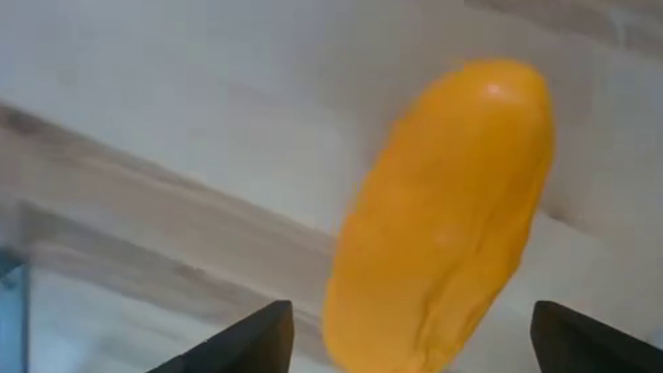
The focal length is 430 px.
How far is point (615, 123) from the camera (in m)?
0.134
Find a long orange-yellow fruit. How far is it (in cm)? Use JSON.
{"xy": [436, 227], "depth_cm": 10.6}
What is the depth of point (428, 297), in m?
0.119
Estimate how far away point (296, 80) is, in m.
0.141
